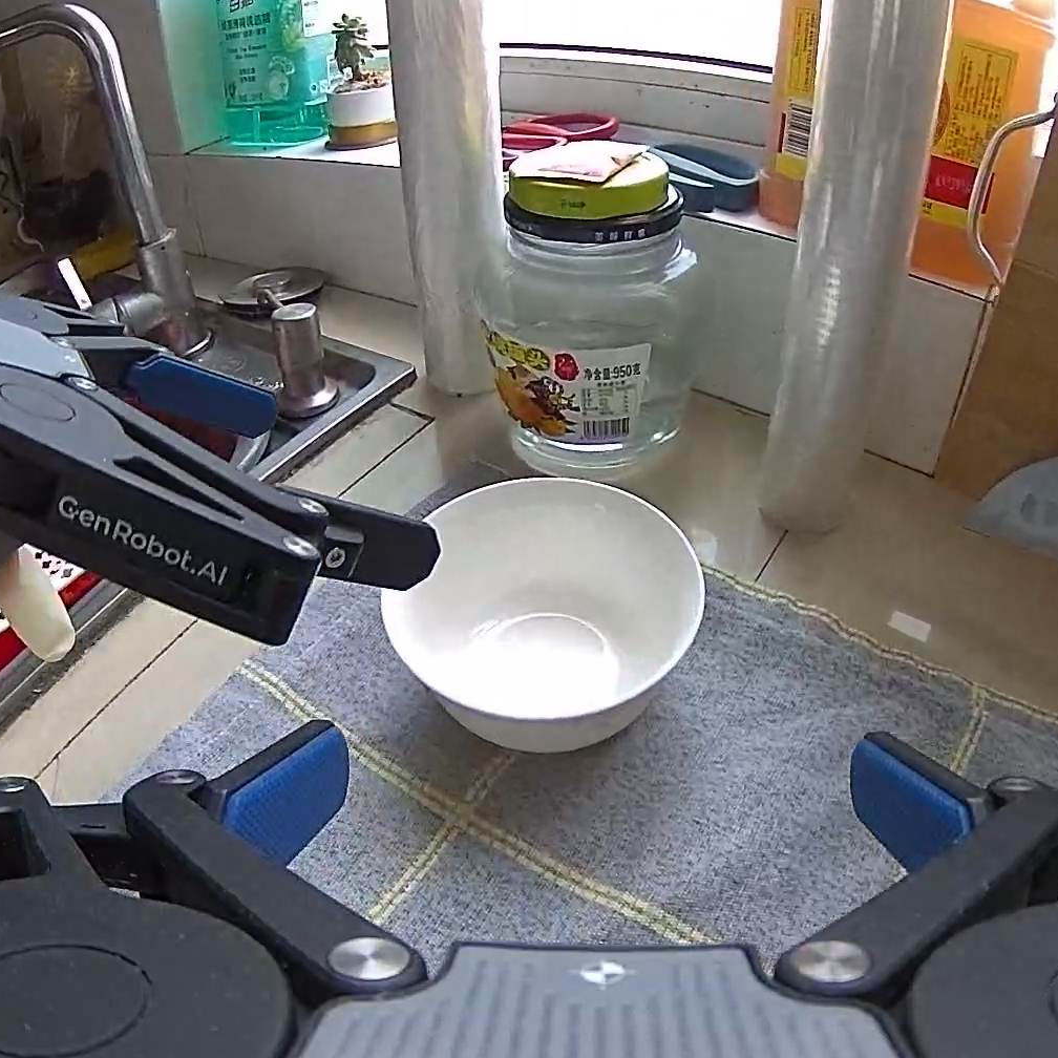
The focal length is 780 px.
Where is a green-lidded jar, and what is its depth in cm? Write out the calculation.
Pixel: (590, 303)
Edge pixels: (485, 333), (703, 287)
Apparent size = √((703 − 485)² + (333 − 287)²) = 223 px
True size ≈ 10.3 cm
Depth = focal length × true size / apparent size = 780 × 10.3 / 223 = 36.0 cm
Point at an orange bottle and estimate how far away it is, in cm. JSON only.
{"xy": [998, 42], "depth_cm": 25.5}
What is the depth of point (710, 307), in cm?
36.6
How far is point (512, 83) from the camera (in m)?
0.510
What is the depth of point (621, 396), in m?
0.356
